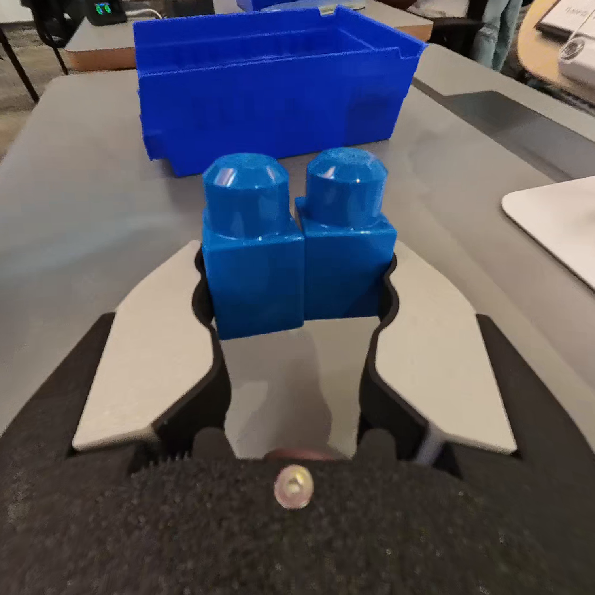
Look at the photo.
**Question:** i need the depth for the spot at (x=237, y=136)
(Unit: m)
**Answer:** Estimated at 0.313 m.

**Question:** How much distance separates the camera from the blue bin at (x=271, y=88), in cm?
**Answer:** About 28.2 cm from the camera.

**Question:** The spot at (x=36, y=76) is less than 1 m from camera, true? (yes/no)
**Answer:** no

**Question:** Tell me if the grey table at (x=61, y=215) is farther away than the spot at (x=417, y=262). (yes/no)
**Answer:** yes

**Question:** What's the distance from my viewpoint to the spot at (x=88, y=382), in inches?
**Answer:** Roughly 2.8 in.

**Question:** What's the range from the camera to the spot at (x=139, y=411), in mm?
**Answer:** About 66 mm from the camera.

